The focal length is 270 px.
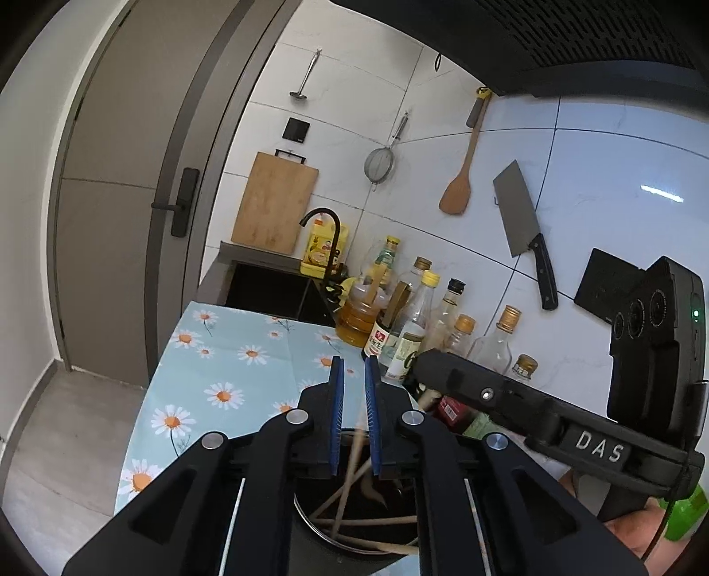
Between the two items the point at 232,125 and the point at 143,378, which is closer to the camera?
the point at 232,125

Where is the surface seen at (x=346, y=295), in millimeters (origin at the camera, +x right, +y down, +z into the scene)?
(-34, -4, 925)

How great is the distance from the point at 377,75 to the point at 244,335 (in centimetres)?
112.5

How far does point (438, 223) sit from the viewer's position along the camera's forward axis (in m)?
0.652

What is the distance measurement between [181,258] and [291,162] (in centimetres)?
59.4

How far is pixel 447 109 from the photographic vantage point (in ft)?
2.191

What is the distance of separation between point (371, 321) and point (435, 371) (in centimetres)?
52.0

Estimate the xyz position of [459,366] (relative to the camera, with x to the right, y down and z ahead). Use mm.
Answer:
(48, 32, 117)

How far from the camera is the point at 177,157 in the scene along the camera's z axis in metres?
0.798

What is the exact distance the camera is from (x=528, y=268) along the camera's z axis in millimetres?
399

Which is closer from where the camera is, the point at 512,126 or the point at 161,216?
the point at 512,126

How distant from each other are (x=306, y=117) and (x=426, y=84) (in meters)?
0.488

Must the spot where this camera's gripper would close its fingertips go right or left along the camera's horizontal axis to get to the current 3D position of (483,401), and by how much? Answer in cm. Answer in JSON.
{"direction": "right", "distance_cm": 5.4}

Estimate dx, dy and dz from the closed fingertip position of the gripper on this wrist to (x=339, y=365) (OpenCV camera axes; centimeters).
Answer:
(-0.7, -0.6, -1.7)

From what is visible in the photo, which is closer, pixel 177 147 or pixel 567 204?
pixel 567 204

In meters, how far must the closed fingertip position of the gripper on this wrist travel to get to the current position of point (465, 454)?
0.073

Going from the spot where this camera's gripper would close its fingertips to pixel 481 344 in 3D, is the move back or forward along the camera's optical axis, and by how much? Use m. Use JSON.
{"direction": "forward", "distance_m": 0.281}

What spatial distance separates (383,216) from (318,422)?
0.931m

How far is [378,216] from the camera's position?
0.973 meters

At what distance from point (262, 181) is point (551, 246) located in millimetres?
944

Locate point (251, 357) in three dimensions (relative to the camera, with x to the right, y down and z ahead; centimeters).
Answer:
(-19.6, 11.3, 47.7)

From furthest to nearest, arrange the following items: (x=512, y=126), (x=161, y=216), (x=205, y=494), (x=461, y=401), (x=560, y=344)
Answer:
(x=161, y=216), (x=512, y=126), (x=560, y=344), (x=461, y=401), (x=205, y=494)

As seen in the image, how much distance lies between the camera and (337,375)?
106 mm

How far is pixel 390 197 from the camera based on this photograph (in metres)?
0.915

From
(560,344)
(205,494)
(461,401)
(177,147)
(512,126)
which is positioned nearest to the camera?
(205,494)

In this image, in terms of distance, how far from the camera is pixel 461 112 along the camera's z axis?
60.1 cm

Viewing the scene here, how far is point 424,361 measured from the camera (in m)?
0.126
